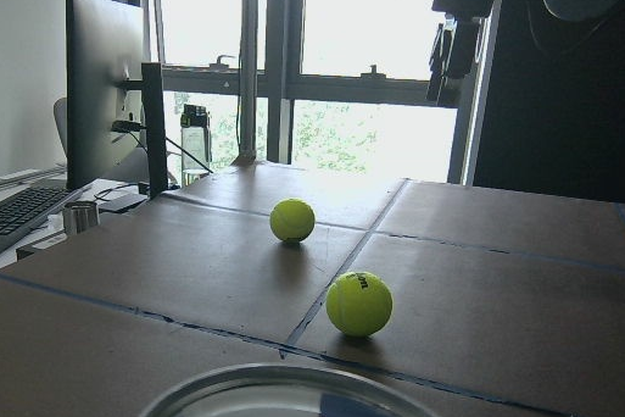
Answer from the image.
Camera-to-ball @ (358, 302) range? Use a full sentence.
The z-distance from the camera to the ball @ (358, 302) is 56.0 cm.
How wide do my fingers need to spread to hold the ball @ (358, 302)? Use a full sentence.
Side to side, the width of the ball @ (358, 302) is about 6.5 cm.
